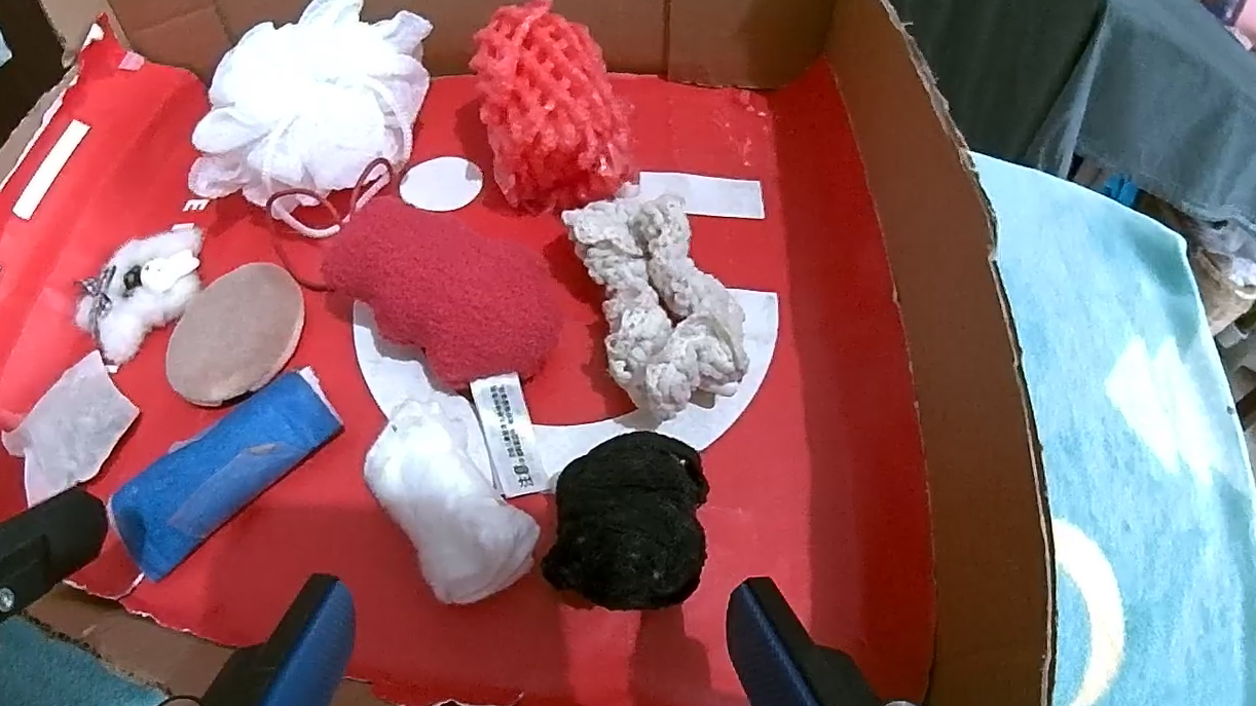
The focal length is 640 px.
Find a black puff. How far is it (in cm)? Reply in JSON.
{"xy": [630, 522], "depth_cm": 13.2}
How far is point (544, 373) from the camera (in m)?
0.18
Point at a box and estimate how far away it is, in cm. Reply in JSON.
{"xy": [933, 342], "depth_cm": 13.0}
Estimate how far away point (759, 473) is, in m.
0.17
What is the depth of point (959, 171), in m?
0.11
